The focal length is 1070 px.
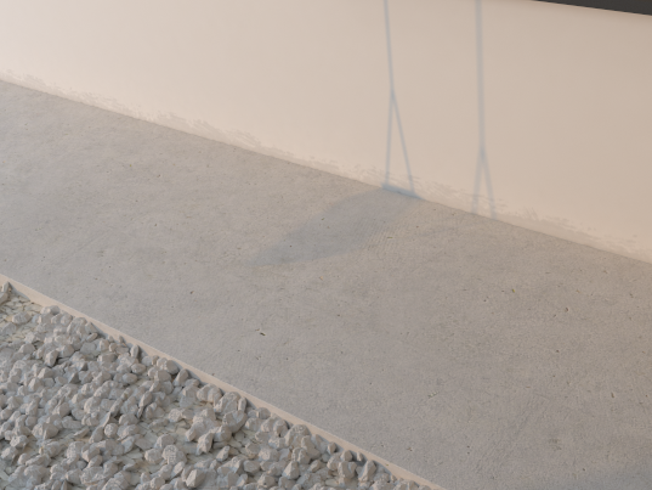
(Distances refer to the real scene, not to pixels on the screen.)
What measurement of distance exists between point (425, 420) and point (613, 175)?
37.1 inches

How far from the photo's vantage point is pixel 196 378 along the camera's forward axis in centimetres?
292

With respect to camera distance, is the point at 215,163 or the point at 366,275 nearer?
the point at 366,275

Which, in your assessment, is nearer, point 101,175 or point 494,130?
point 494,130

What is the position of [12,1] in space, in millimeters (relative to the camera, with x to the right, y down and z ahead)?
(-1372, -1062, 4693)

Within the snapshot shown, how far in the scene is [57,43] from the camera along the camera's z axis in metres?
4.60

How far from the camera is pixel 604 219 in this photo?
3144 millimetres

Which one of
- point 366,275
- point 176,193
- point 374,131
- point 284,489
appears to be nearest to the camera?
point 284,489

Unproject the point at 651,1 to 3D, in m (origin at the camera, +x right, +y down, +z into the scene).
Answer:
(0.77, -0.57, 2.65)

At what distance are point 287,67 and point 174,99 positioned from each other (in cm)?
69

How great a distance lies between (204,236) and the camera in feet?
11.6

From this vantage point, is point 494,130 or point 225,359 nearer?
point 225,359

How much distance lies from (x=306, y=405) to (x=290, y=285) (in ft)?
1.92

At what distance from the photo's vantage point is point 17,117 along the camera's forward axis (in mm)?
4637

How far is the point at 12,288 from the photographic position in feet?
11.3

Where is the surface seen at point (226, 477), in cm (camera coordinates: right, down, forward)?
(-24, 56, 254)

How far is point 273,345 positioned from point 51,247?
1042 mm

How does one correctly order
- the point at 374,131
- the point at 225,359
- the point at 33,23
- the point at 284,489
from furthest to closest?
the point at 33,23, the point at 374,131, the point at 225,359, the point at 284,489

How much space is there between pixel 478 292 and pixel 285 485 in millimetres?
886

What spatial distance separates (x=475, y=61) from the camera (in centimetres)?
320

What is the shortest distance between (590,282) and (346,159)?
1.04m

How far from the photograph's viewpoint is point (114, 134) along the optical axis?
4350 mm

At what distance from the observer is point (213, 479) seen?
2.54 meters
